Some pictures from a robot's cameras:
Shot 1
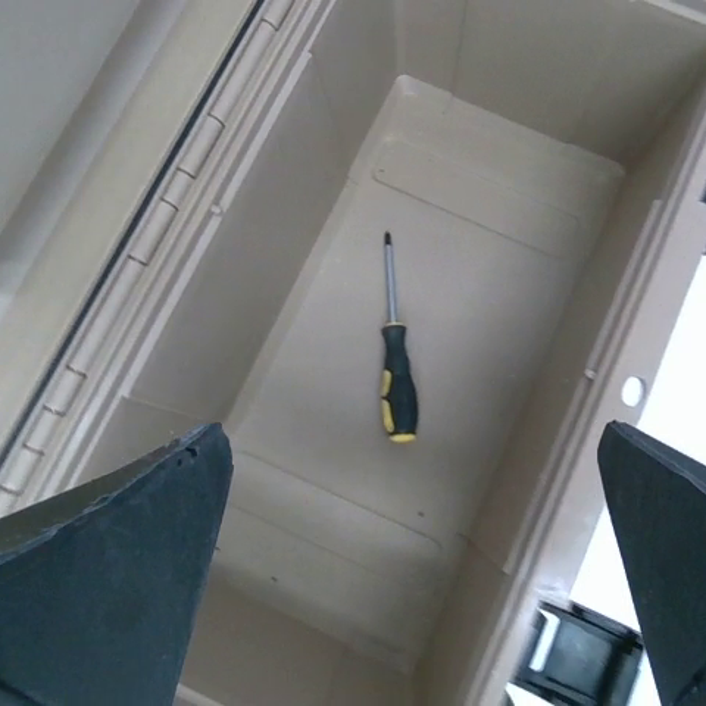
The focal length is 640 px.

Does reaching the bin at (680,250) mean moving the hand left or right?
Right

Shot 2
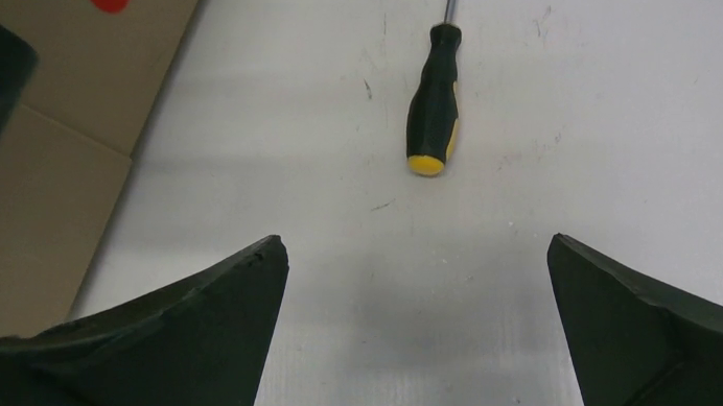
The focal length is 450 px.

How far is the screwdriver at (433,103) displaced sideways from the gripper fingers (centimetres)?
Right: 0.6 cm

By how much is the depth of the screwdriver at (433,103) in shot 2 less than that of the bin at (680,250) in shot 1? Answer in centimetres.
9.0 cm

